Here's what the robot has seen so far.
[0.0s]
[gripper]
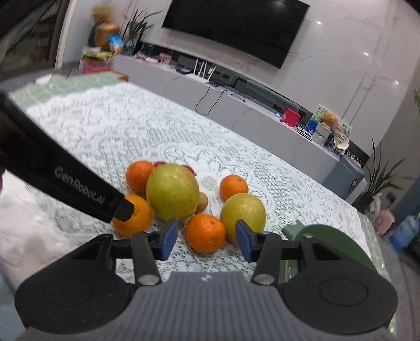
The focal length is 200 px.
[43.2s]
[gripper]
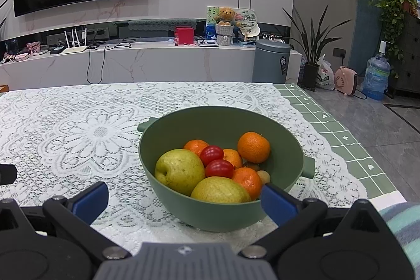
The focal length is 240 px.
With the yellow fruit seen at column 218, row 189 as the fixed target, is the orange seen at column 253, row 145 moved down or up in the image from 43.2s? Down.
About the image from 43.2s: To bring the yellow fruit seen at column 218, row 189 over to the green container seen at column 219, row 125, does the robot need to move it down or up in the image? Up.
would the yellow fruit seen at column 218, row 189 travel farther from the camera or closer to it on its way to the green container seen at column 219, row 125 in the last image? Farther.
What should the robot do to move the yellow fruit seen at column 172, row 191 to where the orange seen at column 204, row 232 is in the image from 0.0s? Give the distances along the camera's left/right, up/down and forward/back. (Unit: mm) 35 millimetres to the right; 45 millimetres down; 4 millimetres back.
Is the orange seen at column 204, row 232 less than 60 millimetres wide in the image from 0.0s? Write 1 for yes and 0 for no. 1
